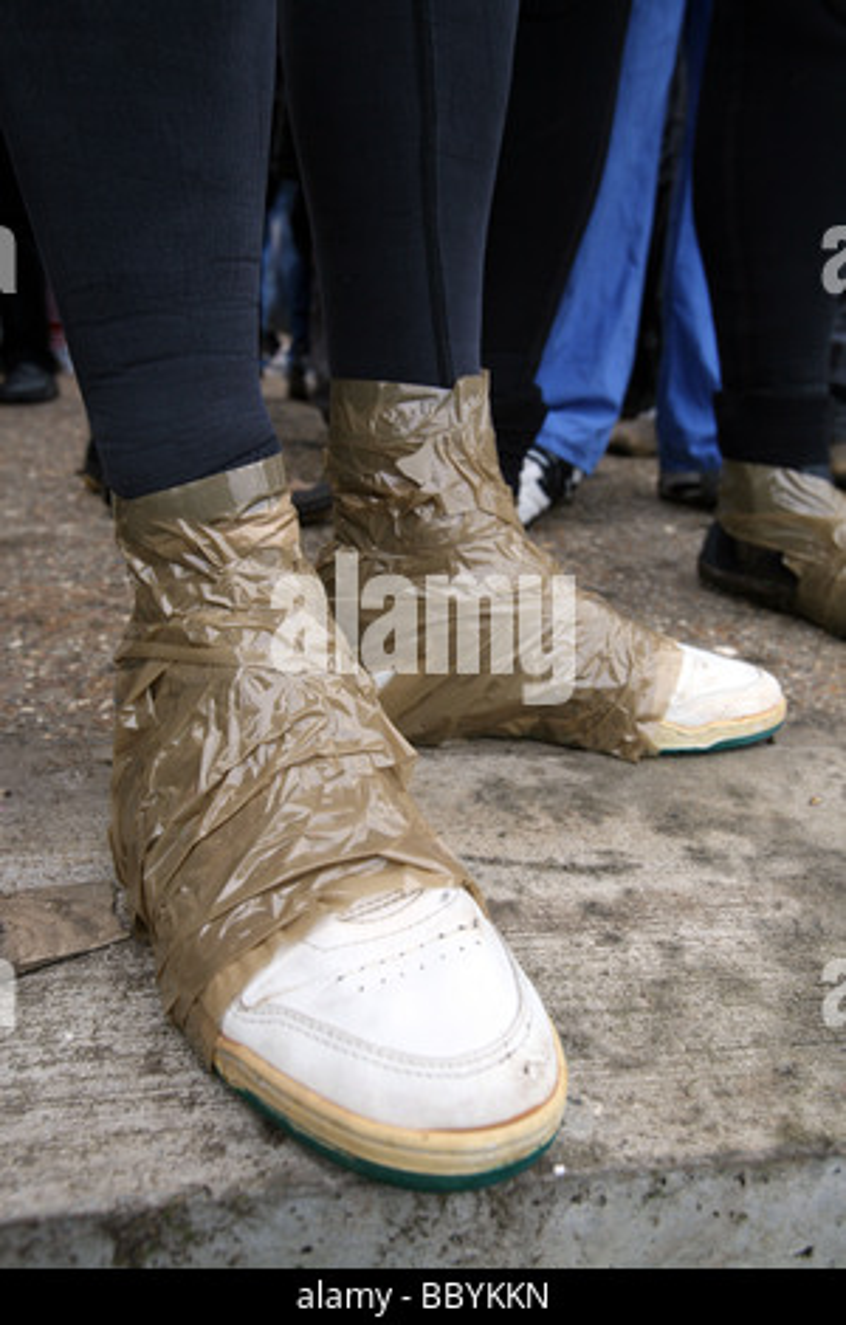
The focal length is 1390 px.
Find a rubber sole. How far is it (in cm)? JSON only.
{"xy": [387, 1140], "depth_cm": 43.6}
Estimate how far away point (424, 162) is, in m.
0.60
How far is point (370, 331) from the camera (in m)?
0.64
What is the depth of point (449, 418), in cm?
64.8
